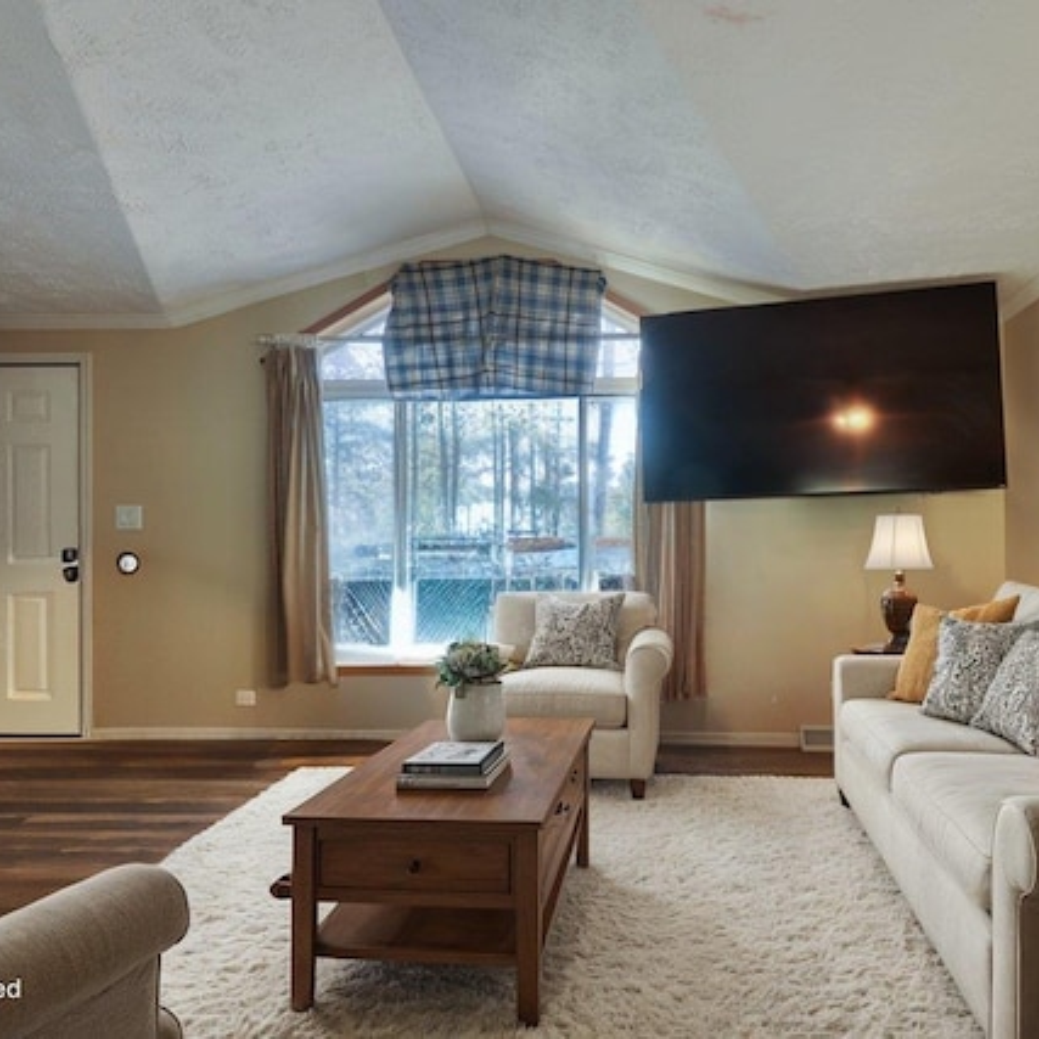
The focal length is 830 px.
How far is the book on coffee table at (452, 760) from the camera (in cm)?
212.7
